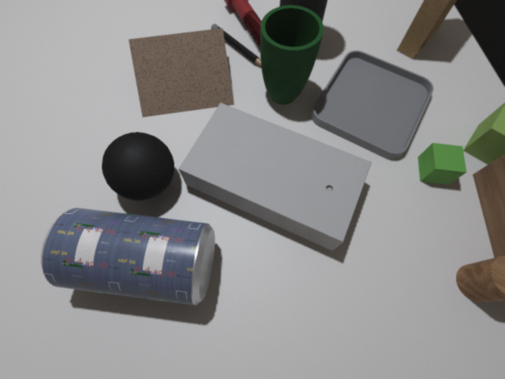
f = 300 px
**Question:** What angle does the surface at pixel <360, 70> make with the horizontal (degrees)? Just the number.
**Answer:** 0

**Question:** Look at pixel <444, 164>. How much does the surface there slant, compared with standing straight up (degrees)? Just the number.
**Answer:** 90

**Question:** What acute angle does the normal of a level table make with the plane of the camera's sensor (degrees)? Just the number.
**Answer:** 67

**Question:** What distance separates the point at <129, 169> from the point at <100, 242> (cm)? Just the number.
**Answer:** 6

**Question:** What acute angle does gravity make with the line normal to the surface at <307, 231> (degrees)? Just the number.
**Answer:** 90

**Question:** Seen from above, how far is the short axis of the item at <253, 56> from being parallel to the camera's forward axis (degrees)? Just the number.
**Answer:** 46

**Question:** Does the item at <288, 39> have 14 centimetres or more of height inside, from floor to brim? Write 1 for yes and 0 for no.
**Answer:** 0

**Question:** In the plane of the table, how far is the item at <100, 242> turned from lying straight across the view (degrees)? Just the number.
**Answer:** 7

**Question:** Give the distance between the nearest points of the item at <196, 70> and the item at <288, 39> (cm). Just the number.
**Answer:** 4

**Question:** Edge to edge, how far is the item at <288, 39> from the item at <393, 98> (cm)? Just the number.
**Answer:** 2

